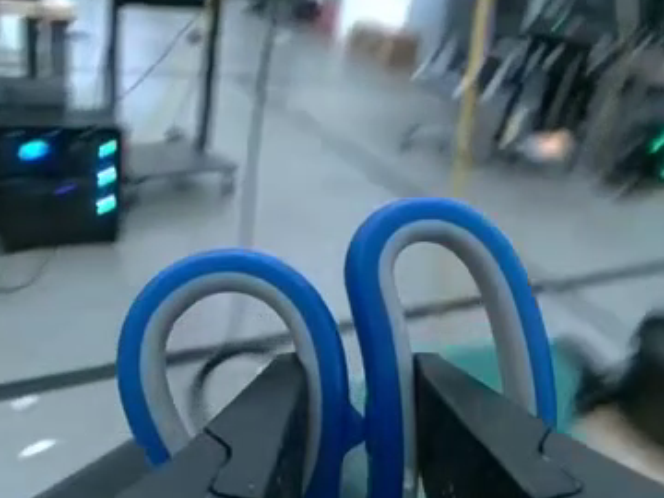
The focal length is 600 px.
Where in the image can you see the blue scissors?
(329, 331)

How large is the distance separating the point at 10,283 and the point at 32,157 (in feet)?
1.498

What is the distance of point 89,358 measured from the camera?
173.8 cm

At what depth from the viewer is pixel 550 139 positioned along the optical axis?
4.193 meters

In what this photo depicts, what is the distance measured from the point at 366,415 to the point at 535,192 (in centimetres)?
403.4

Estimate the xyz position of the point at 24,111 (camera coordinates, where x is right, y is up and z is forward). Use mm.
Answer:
(-1140, 510, 2159)

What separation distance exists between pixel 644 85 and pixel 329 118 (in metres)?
2.211

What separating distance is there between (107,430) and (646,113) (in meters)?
4.308

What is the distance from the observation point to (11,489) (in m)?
1.296

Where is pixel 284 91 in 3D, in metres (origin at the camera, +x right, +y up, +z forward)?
(-0.398, 1.306, 4.989)

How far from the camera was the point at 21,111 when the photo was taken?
84.71 inches

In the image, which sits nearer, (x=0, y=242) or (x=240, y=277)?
(x=240, y=277)

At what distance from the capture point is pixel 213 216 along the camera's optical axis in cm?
274.8

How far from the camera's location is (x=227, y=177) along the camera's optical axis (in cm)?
320.1

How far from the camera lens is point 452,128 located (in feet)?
14.953

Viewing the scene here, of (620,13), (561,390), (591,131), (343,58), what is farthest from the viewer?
(343,58)

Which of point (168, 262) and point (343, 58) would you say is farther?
point (343, 58)

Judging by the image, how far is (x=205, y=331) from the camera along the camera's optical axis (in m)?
1.952
